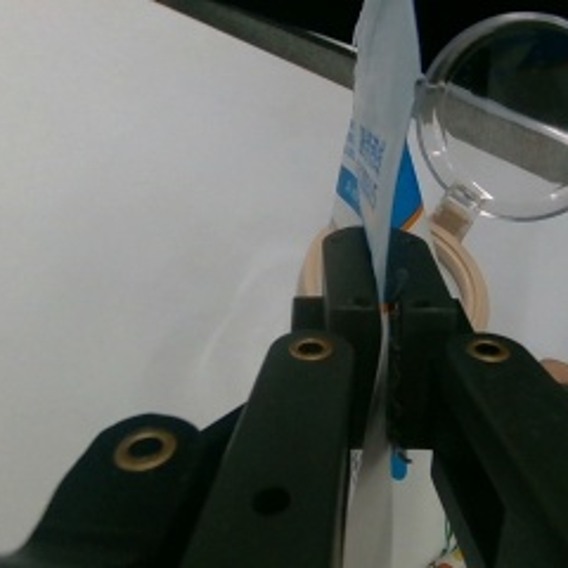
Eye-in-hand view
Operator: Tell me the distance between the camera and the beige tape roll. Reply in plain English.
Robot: The camera depth at the beige tape roll is 9.0 inches.
